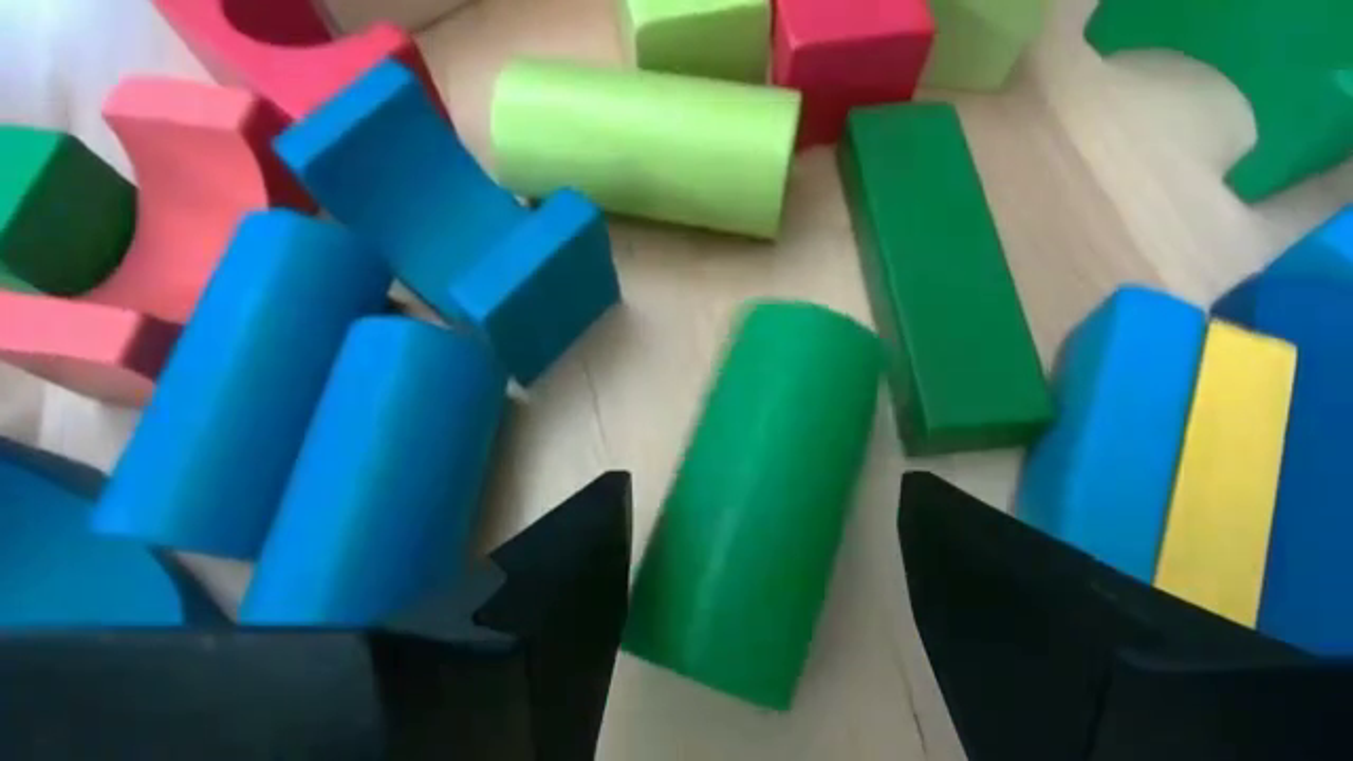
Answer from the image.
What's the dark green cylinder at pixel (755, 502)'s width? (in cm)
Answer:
My estimate is 2.7 cm.
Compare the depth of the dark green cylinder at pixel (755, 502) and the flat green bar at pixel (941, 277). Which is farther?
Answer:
The flat green bar, it's more distant.
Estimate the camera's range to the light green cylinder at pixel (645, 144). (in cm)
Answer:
13.0 cm.
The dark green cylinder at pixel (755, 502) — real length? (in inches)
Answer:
2.4 in.
